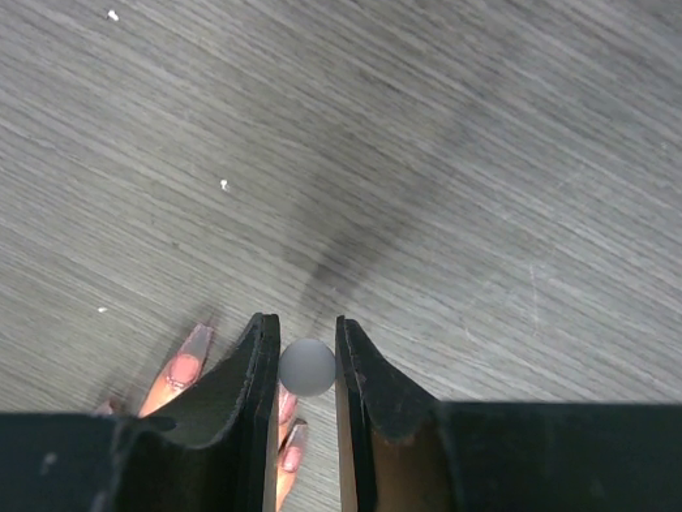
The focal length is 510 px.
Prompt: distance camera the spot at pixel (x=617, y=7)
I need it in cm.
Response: 12.8 cm

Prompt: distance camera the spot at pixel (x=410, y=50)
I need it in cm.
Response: 13.8 cm

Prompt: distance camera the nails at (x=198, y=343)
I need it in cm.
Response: 17.6 cm

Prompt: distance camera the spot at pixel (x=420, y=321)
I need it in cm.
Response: 17.2 cm

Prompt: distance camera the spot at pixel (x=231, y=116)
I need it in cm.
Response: 15.1 cm

